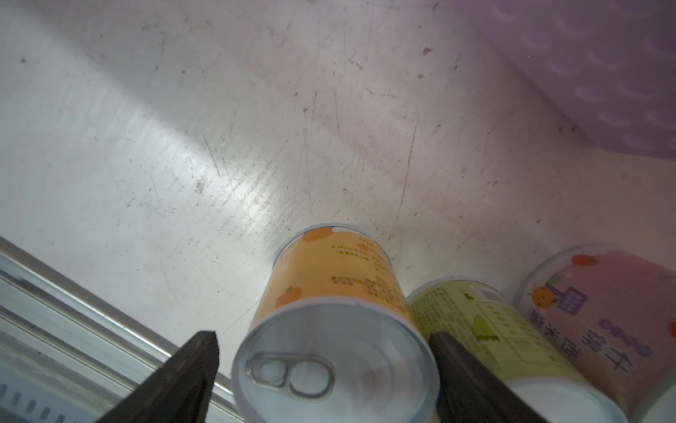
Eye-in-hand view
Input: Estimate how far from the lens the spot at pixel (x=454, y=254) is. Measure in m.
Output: 0.139 m.
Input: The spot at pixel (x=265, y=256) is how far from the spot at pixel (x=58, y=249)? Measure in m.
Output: 0.124 m.
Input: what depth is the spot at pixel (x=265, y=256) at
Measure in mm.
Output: 141 mm.
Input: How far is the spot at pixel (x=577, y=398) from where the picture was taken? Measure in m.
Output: 0.090 m.
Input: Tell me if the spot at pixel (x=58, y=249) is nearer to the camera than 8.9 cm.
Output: No.
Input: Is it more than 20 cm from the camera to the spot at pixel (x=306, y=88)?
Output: No.
